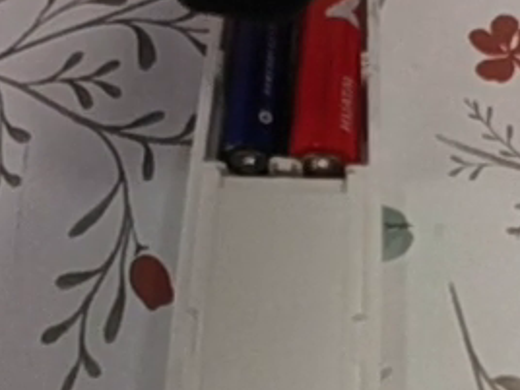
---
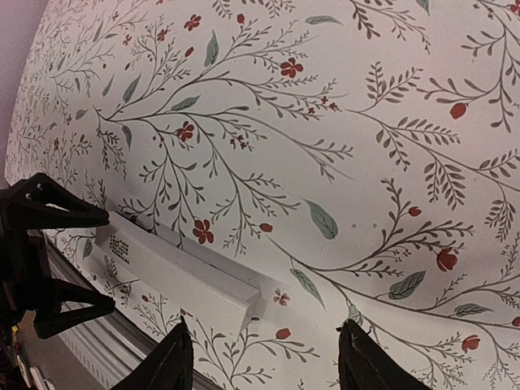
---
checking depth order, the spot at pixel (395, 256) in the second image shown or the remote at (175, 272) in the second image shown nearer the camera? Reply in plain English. In the depth comparison of the spot at pixel (395, 256) in the second image shown and the remote at (175, 272) in the second image shown, the closer one is the spot at pixel (395, 256) in the second image shown.
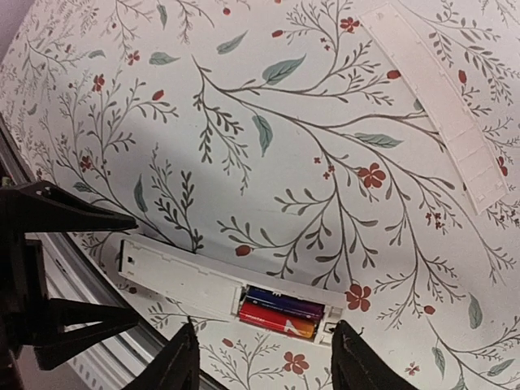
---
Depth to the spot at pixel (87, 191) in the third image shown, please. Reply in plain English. The scene depth at the spot at pixel (87, 191) in the third image shown is 8.5 inches.
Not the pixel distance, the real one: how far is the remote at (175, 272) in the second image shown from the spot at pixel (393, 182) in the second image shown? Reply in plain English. distance from the remote at (175, 272) in the second image shown to the spot at pixel (393, 182) in the second image shown is roughly 5.5 inches
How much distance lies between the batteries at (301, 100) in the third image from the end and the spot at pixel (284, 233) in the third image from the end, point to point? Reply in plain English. The batteries at (301, 100) in the third image from the end and the spot at pixel (284, 233) in the third image from the end are 0.9 inches apart.
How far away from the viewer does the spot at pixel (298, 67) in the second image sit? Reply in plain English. The camera sees the spot at pixel (298, 67) in the second image at a depth of 6.2 inches.
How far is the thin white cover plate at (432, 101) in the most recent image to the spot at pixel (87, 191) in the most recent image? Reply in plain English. The segment joining the thin white cover plate at (432, 101) in the most recent image and the spot at pixel (87, 191) in the most recent image has a length of 10.9 inches.
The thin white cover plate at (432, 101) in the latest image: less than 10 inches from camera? Yes.
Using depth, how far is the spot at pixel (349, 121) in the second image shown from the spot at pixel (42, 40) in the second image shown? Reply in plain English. distance from the spot at pixel (349, 121) in the second image shown to the spot at pixel (42, 40) in the second image shown is roughly 24.0 inches
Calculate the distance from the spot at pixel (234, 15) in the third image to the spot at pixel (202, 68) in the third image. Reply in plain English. As the crow flies, the spot at pixel (234, 15) in the third image to the spot at pixel (202, 68) in the third image is 1.9 inches.
